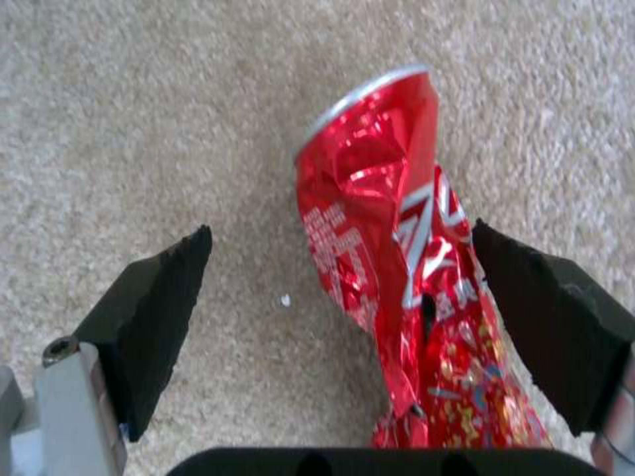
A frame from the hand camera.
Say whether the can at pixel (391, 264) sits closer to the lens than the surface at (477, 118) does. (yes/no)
Yes
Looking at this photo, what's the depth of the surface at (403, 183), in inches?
3.8 inches
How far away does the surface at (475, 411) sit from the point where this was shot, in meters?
0.109 meters
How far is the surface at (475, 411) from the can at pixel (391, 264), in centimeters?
5.0 centimeters
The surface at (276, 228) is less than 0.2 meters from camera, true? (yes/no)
Yes
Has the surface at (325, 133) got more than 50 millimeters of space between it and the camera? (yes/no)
Yes
